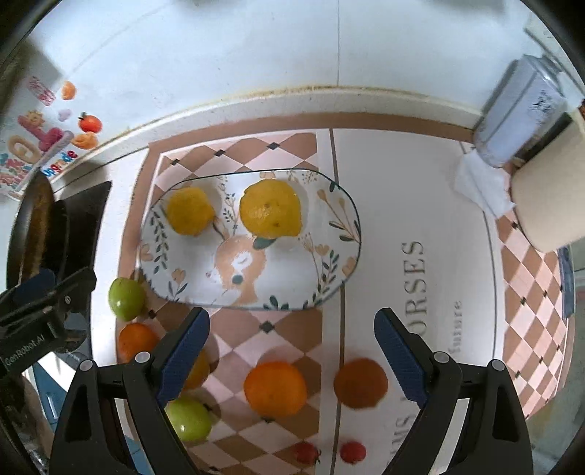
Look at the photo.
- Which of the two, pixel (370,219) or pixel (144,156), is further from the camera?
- pixel (144,156)
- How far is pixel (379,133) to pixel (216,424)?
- 47.1 cm
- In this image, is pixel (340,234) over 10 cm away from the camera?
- yes
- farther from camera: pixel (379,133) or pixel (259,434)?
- pixel (379,133)
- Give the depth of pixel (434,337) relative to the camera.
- 21.7 cm
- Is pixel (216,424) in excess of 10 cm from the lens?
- yes
